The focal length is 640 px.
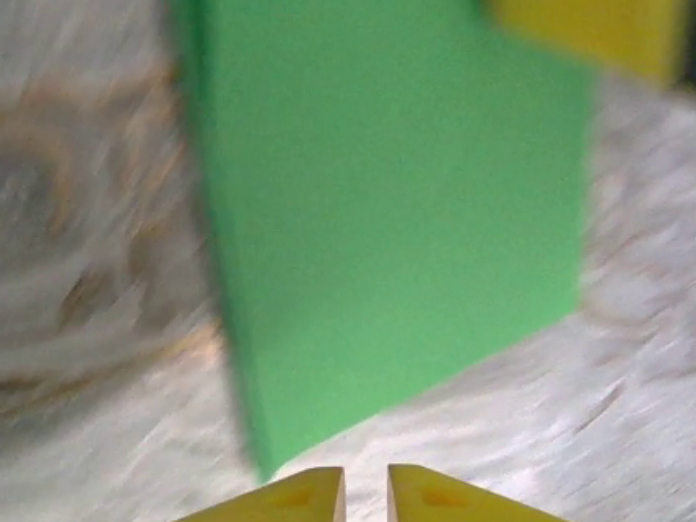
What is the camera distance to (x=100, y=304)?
0.315ft

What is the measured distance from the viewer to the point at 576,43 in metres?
0.10

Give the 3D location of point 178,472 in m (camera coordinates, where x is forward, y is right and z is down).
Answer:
(0.114, -0.030, 0.038)

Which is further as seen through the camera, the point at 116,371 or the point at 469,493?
the point at 116,371

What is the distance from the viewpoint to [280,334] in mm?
117

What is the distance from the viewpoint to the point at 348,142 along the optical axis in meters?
0.11

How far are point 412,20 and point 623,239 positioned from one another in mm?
96

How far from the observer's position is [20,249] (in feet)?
0.29

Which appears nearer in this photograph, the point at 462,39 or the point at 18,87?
the point at 18,87

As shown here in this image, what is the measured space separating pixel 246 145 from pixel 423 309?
56 mm

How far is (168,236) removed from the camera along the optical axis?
0.325ft

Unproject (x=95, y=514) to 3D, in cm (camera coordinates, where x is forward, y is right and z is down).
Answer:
(10.7, -4.2, 4.2)

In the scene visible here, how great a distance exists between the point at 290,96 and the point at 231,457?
6.7 cm

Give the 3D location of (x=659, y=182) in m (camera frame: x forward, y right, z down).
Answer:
(0.175, 0.086, -0.022)

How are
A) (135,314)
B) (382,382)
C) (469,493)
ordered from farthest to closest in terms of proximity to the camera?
(382,382), (135,314), (469,493)

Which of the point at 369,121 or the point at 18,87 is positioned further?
the point at 369,121

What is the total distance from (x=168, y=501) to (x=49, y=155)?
0.211ft

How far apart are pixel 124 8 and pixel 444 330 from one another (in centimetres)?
9.2

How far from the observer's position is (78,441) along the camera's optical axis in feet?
0.33

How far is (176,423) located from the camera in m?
0.11

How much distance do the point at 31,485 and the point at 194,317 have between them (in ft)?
0.12

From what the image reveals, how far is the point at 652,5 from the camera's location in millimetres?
88

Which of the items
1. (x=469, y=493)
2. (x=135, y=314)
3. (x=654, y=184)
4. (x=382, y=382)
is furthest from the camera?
(x=654, y=184)
